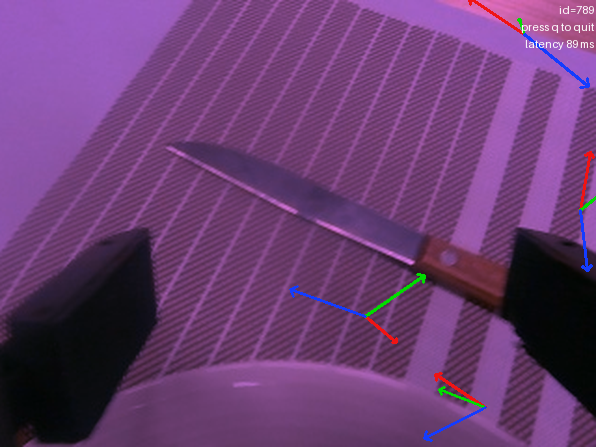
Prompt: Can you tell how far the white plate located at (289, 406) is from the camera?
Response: 10.4 centimetres.

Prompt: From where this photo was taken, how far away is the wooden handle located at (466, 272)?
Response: 14.3 centimetres.

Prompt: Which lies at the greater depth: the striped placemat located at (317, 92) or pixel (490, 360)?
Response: The striped placemat located at (317, 92).

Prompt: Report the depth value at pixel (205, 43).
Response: 18.9 centimetres.

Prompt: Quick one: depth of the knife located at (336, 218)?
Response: 15.9 centimetres.

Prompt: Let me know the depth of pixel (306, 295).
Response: 14.9 centimetres.

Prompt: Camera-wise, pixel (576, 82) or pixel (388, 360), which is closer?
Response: Pixel (388, 360).

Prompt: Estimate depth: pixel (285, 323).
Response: 14.5 centimetres.

